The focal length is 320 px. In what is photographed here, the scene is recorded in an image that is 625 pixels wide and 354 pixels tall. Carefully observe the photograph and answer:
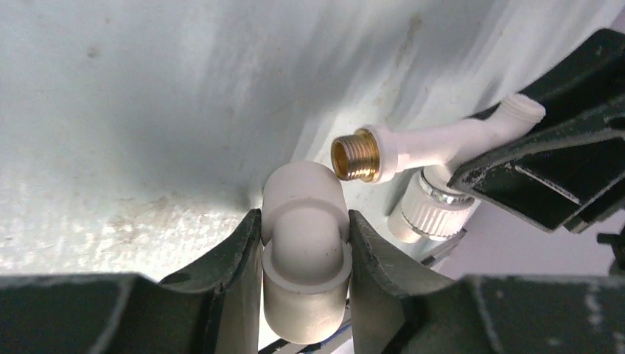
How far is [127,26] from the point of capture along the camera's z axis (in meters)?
0.08

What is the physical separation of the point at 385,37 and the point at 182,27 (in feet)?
0.31

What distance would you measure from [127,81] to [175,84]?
1.3 centimetres

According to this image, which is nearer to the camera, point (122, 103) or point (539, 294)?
point (539, 294)

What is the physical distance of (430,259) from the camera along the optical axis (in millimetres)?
621

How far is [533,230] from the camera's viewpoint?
0.70 metres

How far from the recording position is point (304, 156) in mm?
156

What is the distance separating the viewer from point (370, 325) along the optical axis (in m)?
0.08

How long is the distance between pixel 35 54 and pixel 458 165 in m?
0.16

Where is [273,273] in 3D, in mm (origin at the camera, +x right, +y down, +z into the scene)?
(-15, 33, 110)

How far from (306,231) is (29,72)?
0.08 metres

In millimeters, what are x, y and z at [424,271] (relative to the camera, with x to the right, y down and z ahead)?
(28, 23, 79)

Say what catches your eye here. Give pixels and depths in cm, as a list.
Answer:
- short white elbow pipe fitting (306,236): 11.0 cm

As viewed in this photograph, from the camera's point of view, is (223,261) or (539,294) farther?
(223,261)

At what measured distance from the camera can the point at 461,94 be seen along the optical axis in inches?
9.95

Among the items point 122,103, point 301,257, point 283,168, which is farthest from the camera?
point 283,168

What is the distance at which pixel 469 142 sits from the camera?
0.16 metres

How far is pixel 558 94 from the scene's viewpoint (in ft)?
0.57
